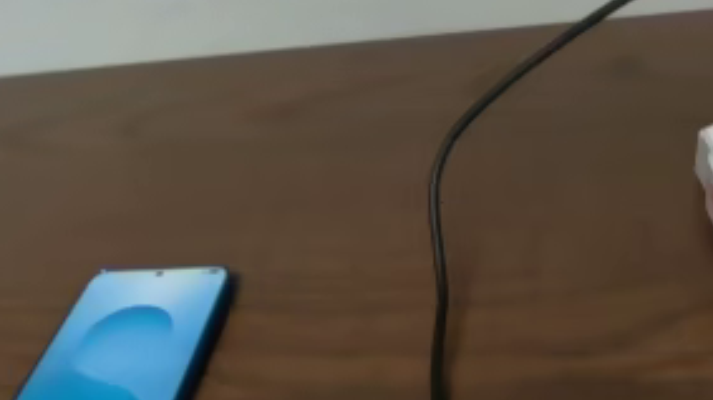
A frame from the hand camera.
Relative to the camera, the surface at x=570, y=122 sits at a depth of 0.474 metres.
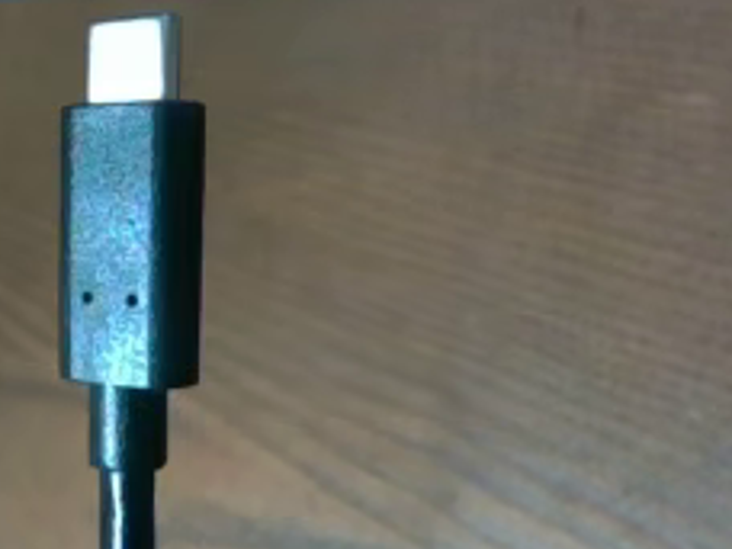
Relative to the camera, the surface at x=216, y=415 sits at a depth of 0.311 metres.
